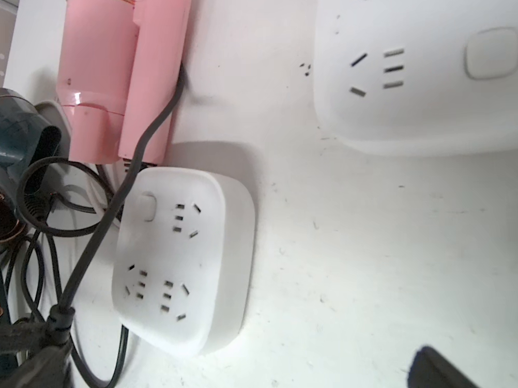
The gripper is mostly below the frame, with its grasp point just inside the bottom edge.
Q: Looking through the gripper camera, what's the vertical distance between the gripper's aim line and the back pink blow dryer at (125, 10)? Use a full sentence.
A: Viewed through the wrist-mounted camera, the back pink blow dryer is displaced vertically from the gripper's boresight by 6.9 cm up.
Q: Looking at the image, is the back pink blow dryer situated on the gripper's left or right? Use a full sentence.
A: In the photo, the back pink blow dryer is found to the left of the gripper.
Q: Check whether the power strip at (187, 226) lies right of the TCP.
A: no
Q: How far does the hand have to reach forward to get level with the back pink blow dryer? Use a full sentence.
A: The remaining forward travel before the fingers are even with the back pink blow dryer is 22.4 cm.
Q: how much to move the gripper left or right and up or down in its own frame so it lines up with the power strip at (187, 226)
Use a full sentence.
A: In the end effector's frame, pointing the fingers straight at the power strip at (187, 226) calls for a shift of 3.1 cm left and 3.0 cm down.
